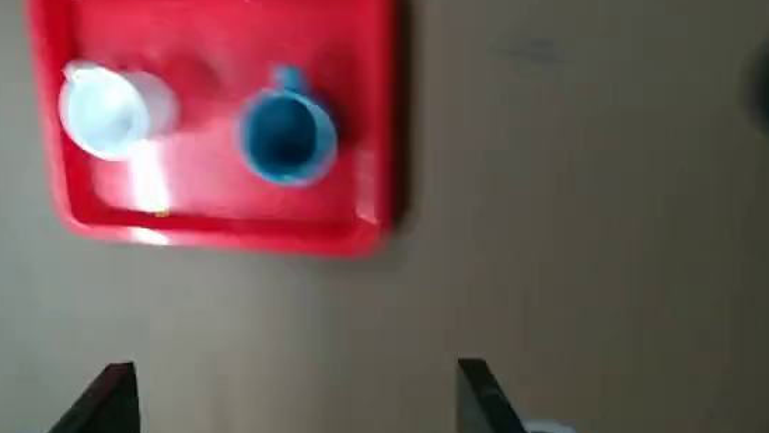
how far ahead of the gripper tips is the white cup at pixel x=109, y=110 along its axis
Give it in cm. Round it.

Roughly 34 centimeters

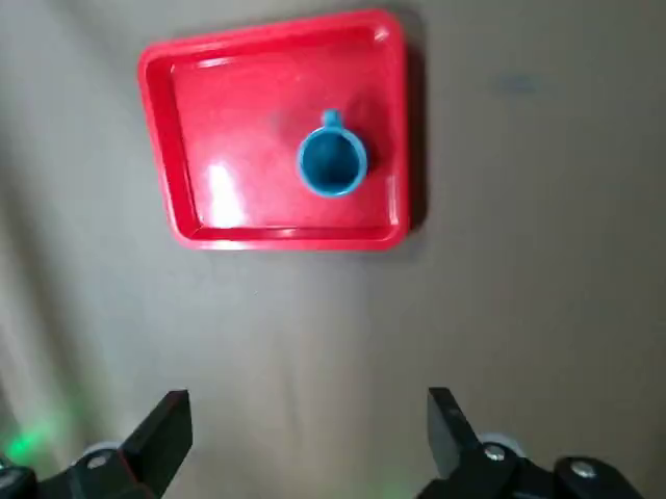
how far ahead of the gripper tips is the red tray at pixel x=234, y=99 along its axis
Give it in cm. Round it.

Roughly 38 centimeters

